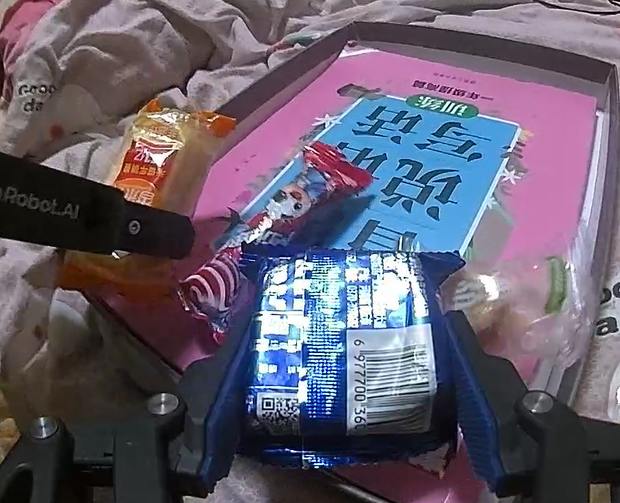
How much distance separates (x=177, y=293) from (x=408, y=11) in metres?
0.350

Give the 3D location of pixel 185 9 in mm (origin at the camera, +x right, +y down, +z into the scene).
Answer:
(-130, -236, 357)

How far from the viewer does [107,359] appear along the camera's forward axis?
18.5cm

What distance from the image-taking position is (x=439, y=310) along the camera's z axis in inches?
4.17

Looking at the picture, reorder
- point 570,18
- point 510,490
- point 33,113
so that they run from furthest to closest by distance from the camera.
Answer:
point 570,18 → point 33,113 → point 510,490

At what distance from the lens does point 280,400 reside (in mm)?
96

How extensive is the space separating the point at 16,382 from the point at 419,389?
19.7cm

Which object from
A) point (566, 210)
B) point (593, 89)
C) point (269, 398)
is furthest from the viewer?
point (593, 89)

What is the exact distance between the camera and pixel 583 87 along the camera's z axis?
0.242 meters

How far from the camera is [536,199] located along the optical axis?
193mm

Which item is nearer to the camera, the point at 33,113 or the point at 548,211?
the point at 548,211

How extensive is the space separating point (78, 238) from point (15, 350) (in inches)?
5.97

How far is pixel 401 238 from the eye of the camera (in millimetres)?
195

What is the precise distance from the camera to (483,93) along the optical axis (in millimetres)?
267

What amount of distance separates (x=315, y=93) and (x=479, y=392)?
27.1 cm

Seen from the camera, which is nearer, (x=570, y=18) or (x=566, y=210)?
(x=566, y=210)

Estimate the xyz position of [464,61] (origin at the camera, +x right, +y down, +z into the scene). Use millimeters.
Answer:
(119, -148, 290)

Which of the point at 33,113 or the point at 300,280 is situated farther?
the point at 33,113

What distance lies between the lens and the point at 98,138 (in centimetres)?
35.5

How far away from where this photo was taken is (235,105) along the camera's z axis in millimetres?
266

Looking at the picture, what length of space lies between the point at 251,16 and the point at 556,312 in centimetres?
40.8

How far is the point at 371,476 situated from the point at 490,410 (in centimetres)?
7.2

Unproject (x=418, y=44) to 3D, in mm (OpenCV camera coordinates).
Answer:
(88, -171, 312)
